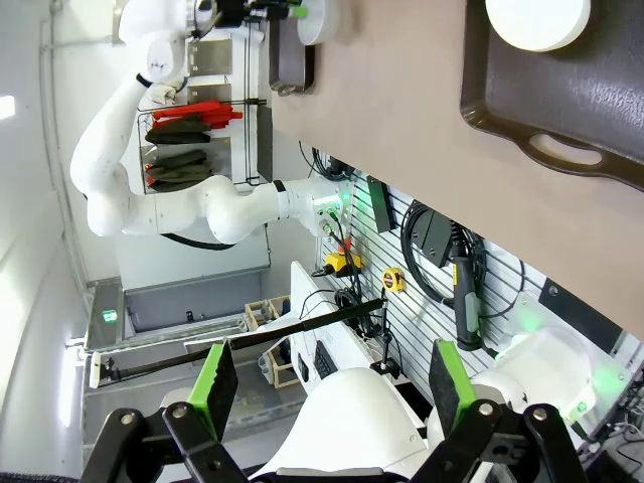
**Is pixel (172, 302) nearer the camera than pixel (595, 356), or is it the reverse?**
pixel (595, 356)

**Is pixel (61, 232) nearer the camera than pixel (608, 173) is? Write 1 for yes and 0 for no.**
0

**Estimate, in the real 3D scene, the distance from pixel (608, 173) to pixel (61, 232). (Unit: cm) Roughly is fine.**
472

**Give me the range from the camera to pixel (238, 68). (Unit: cm) Roughly is fine.**
373

**Depth reading at pixel (364, 201)? (Unit: cm) Roughly is fine.**
97

**How far from the camera would you say pixel (381, 20) is? (Unit: cm) Roughly is fine.**
52

